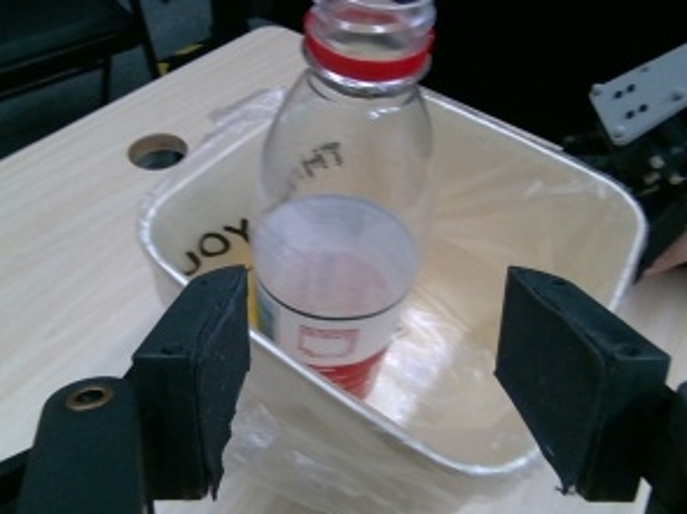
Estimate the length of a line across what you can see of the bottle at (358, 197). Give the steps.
Real size ~ 5.6 cm
Edges: (256, 196), (431, 199)
Size in pixels = sqrt((431 - 256)**2 + (199 - 196)**2) = 175 px
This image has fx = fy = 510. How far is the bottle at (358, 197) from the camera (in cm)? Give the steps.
Depth = focal length * real size / size in pixels = 510 * 5.6 / 175 = 16.3 cm
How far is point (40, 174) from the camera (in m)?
0.40
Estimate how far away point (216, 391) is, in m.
0.08
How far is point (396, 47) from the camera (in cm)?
11.9
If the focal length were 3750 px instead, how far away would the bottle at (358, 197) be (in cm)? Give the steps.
Depth = focal length * real size / size in pixels = 3750 * 5.6 / 175 = 120.0 cm
